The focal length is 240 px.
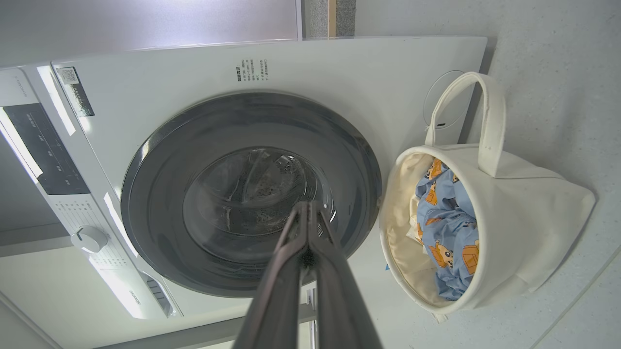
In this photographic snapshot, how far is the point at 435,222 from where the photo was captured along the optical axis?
1.402 feet

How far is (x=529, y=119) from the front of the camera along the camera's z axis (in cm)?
43.0

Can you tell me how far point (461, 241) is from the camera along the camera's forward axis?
37.6 cm

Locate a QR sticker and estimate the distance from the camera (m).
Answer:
(74, 92), 0.338 m

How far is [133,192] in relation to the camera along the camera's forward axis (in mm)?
371

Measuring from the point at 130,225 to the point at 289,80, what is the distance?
0.359m

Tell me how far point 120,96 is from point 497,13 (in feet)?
2.306

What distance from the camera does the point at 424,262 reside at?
529 mm

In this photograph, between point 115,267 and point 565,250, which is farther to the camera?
point 115,267

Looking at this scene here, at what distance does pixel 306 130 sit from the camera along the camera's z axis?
0.384m

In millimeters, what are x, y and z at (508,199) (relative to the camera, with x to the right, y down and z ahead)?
(249, 33, 293)

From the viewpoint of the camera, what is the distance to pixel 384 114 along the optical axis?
0.429m

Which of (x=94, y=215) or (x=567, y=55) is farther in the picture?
(x=94, y=215)

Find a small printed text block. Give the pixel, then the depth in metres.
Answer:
(253, 70), 0.360 metres

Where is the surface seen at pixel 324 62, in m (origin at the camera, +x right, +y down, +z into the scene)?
(0.024, -0.173, 0.371)

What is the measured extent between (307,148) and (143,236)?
329 mm

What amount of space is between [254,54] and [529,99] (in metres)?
0.494

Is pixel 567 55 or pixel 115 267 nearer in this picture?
pixel 567 55

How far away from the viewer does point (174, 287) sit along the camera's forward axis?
1.785 feet
